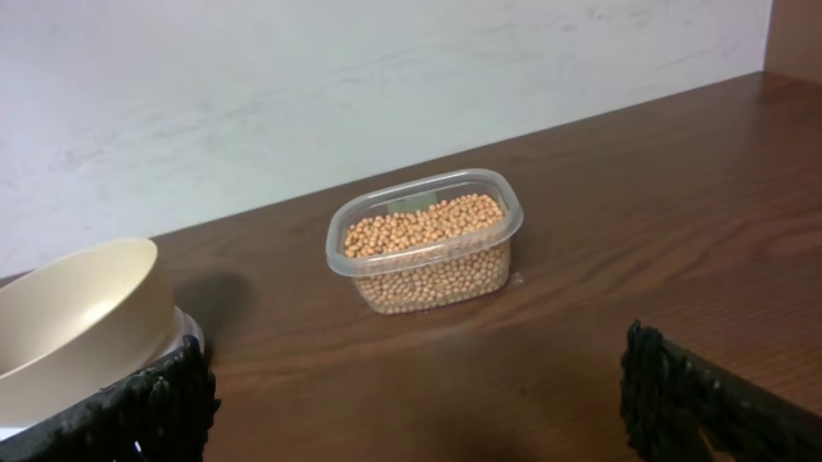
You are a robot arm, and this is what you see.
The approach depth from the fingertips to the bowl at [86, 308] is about 24.5 centimeters.
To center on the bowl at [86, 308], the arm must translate left.
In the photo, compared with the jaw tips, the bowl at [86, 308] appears higher.
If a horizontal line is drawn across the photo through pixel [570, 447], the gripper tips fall above it.
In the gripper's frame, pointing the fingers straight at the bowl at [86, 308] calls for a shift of 30.1 centimeters left and 15.6 centimeters down.
